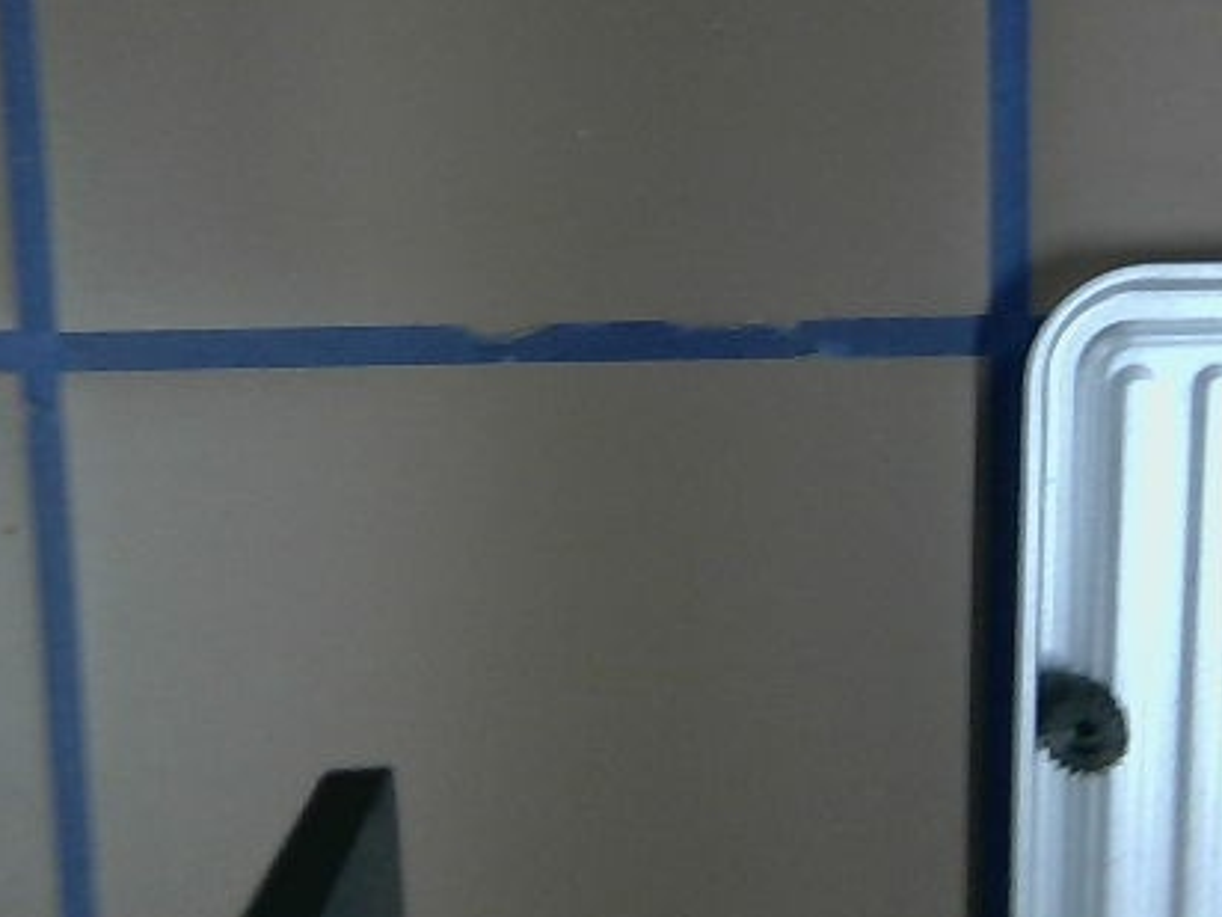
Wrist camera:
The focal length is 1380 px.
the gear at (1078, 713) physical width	0.021 meters
